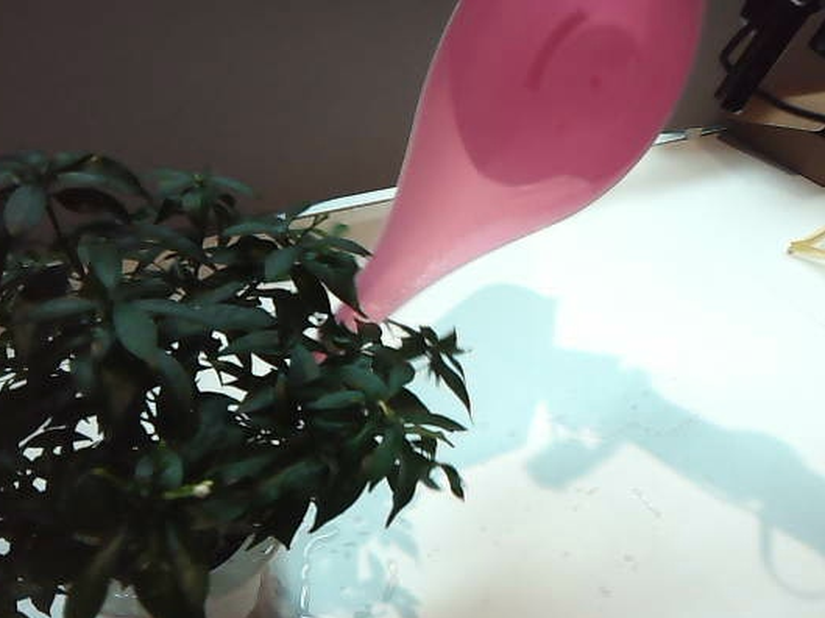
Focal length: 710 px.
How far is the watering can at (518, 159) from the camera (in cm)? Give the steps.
Physical size ≈ 10.9 cm
Endpoints: (414, 120), (604, 191)
Size in pixels = √((604 − 414)² + (191 − 120)²) = 203 px
Distance from the camera = focal length × physical size ÷ size in pixels = 710 × 10.9 ÷ 203 = 38.1 cm
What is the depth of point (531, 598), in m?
0.497
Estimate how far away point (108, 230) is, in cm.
24.1
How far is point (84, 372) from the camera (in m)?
0.192
